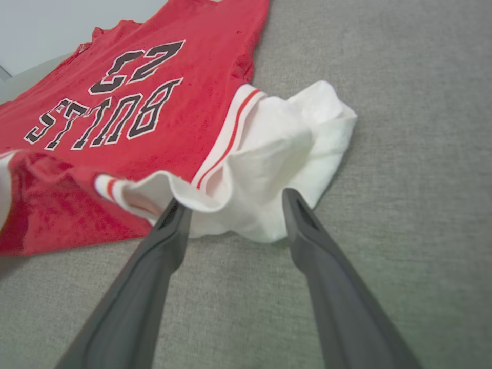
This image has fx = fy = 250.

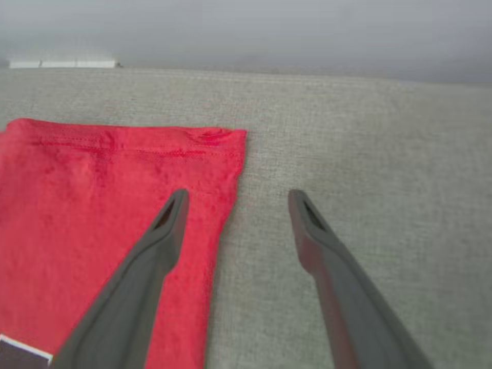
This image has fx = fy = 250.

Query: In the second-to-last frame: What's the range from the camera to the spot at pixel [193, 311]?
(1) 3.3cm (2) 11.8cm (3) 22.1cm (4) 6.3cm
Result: 2
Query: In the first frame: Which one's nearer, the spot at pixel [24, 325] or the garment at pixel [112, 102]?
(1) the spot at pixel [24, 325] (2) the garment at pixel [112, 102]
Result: 1
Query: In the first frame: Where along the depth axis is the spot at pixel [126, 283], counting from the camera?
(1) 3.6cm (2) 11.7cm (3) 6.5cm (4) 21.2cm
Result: 3
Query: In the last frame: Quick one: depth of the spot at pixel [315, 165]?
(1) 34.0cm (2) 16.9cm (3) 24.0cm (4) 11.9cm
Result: 2
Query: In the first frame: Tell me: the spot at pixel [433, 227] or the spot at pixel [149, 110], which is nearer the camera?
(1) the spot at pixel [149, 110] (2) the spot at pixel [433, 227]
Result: 2
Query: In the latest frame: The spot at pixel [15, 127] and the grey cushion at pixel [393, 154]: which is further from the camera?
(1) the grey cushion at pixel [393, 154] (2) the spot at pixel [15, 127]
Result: 2
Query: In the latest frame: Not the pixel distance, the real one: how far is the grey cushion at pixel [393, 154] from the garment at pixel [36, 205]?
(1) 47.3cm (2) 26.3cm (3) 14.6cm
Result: 2
